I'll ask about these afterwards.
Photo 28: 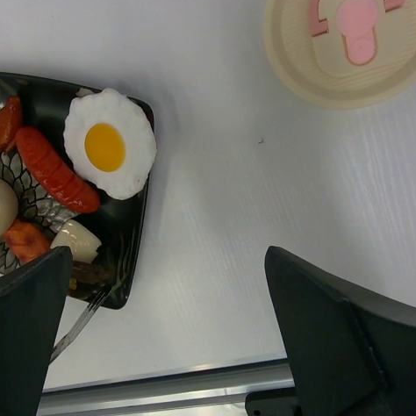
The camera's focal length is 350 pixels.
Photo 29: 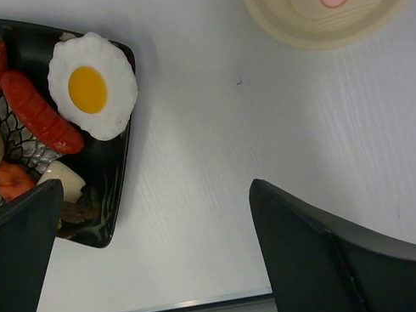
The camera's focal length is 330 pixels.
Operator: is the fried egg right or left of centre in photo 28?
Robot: left
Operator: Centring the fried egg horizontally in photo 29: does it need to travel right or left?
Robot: right
